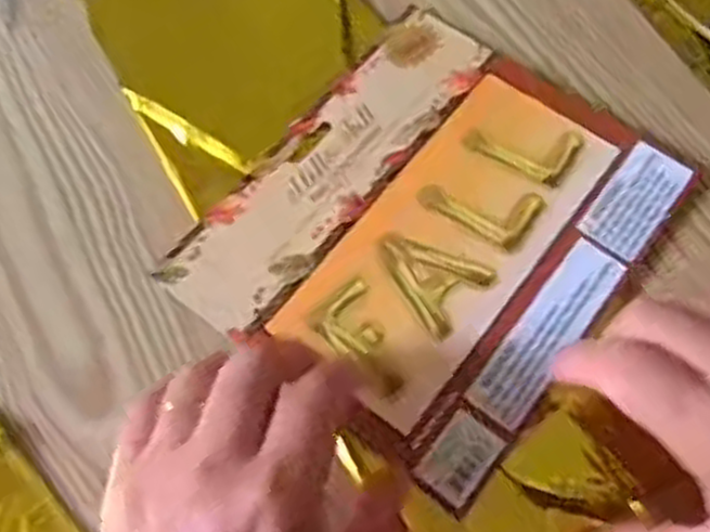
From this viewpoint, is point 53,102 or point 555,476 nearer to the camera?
point 555,476

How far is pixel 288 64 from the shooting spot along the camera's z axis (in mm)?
418

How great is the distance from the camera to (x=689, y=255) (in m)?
0.379

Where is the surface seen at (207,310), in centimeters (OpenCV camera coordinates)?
(-6.2, 1.9, 35.9)

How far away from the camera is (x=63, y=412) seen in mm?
348

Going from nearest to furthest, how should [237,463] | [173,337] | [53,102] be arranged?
[237,463], [173,337], [53,102]

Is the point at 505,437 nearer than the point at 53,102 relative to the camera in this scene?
Yes

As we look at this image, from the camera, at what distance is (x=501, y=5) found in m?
0.437

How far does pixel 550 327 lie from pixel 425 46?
0.517 feet

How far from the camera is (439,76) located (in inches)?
16.25

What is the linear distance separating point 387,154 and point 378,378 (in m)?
0.108

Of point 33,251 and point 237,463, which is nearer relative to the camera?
point 237,463

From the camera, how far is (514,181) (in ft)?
1.268

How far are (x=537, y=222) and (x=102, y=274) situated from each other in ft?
0.638

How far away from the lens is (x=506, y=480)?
1.088 feet

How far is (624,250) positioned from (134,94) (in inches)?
9.45

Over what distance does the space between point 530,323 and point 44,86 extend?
259 millimetres

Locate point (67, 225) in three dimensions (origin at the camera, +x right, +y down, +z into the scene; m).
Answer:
(-0.131, -0.018, 0.384)

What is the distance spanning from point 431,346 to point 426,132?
0.106m

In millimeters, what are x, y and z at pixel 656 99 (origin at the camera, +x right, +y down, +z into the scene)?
(148, -82, 412)

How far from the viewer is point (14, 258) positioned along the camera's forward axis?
37.7 cm

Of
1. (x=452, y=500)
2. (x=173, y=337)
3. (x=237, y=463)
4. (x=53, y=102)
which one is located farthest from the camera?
(x=53, y=102)

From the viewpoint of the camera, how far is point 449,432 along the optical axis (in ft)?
1.107
